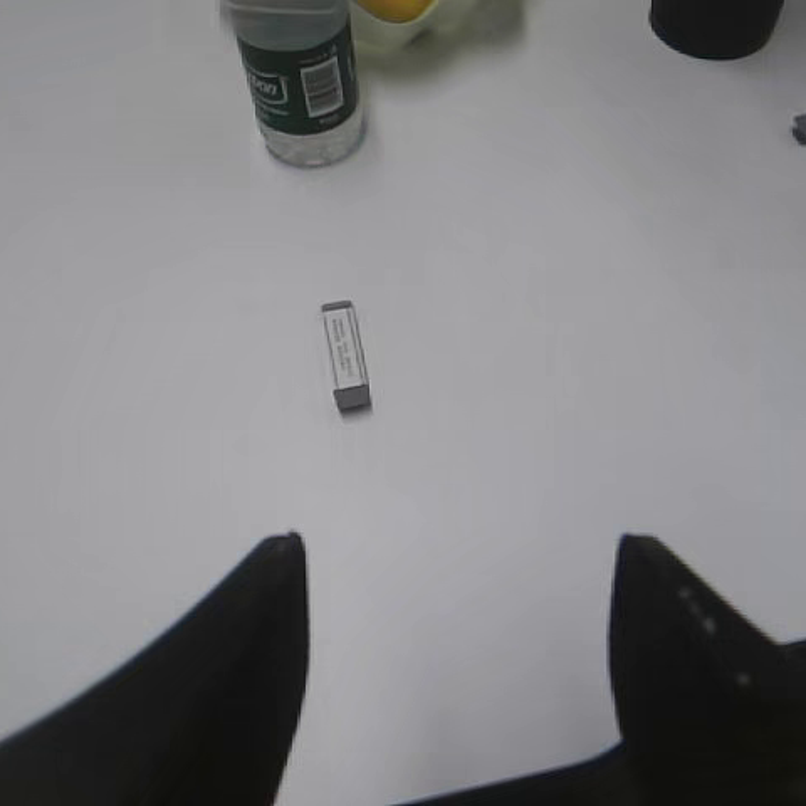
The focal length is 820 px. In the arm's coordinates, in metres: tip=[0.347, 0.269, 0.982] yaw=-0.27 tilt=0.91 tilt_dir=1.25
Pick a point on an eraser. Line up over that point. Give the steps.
Eraser: at (340, 314)
Spot straight below the gripper: (411, 767)
Offset right in the image ≈ -0.039 m
Offset up in the image ≈ 0.195 m
Image right, in the arm's axes = (cos(yaw), sin(yaw)) = (cos(-0.27), sin(-0.27)) = (0.964, -0.267)
Image up, in the arm's axes = (-sin(yaw), cos(yaw)) = (0.267, 0.964)
Move = offset right × image right + offset up × image up = -0.039 × (0.964, -0.267) + 0.195 × (0.267, 0.964) = (0.014, 0.198) m
Goal = tip + move = (0.347, 0.269) + (0.014, 0.198) = (0.361, 0.467) m
Distance to move = √(0.014² + 0.198²) = 0.198 m
Lined up before moving (within 0.02 m)? 0.198 ≥ 0.02, so no
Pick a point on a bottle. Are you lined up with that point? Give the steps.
Bottle: at (298, 54)
Spot straight below the gripper: (411, 767)
Offset right in the image ≈ -0.064 m
Offset up in the image ≈ 0.300 m
Image right, in the arm's axes = (cos(yaw), sin(yaw)) = (cos(-0.27), sin(-0.27)) = (0.964, -0.267)
Image up, in the arm's axes = (-sin(yaw), cos(yaw)) = (0.267, 0.964)
Move = offset right × image right + offset up × image up = -0.064 × (0.964, -0.267) + 0.300 × (0.267, 0.964) = (0.018, 0.306) m
Goal = tip + move = (0.347, 0.269) + (0.018, 0.306) = (0.365, 0.575) m
Distance to move = √(0.018² + 0.306²) = 0.307 m
Lined up (within 0.02 m)? 0.307 ≥ 0.02, so no
